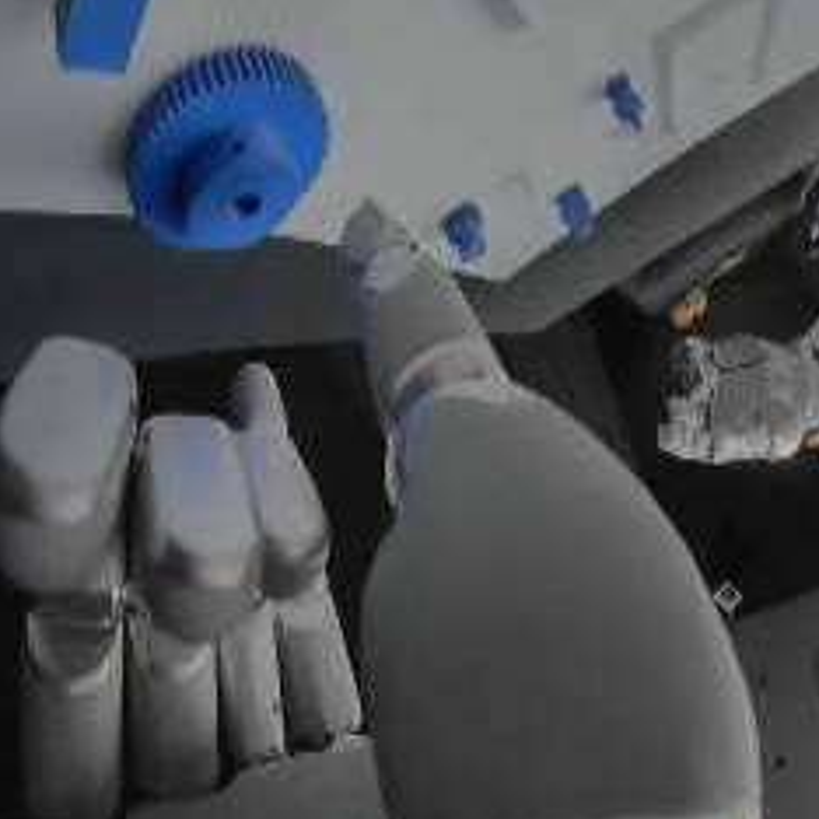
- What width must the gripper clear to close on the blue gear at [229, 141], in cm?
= 5.6
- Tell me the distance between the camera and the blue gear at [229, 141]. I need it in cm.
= 10.7
